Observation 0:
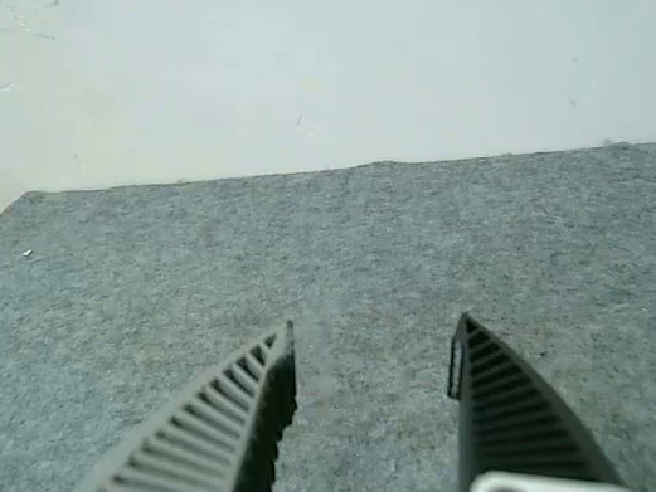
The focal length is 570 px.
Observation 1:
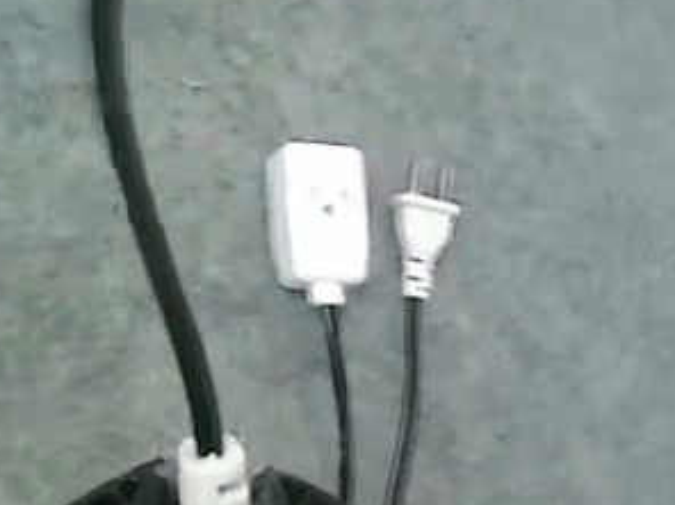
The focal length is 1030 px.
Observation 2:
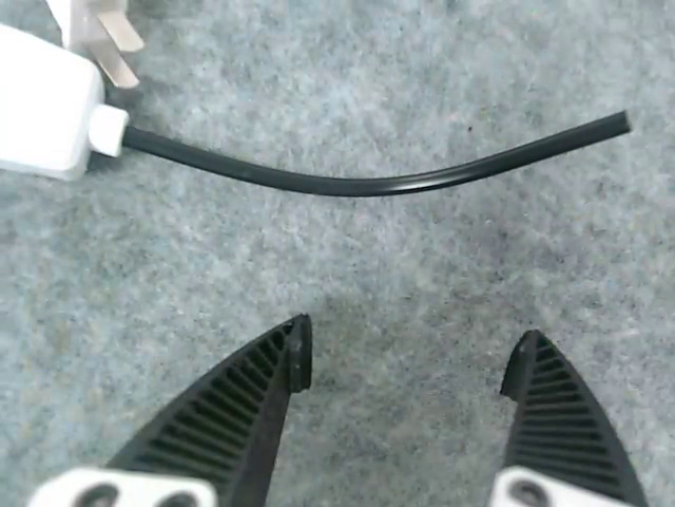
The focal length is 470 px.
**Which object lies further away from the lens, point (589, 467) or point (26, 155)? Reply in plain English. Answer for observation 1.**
The more distant is point (589, 467).

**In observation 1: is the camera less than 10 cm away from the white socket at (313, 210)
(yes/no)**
no

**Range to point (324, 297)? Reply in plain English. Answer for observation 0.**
About 37.2 cm.

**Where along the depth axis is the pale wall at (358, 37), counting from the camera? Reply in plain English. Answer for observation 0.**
Somewhere near 44.2 cm.

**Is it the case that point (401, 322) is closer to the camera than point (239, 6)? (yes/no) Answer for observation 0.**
yes

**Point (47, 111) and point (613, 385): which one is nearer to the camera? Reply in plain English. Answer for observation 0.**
I'd say point (613, 385).

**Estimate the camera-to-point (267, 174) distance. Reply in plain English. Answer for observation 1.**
Roughly 37.6 cm.

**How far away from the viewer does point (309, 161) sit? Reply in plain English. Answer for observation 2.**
Approximately 13.8 cm.

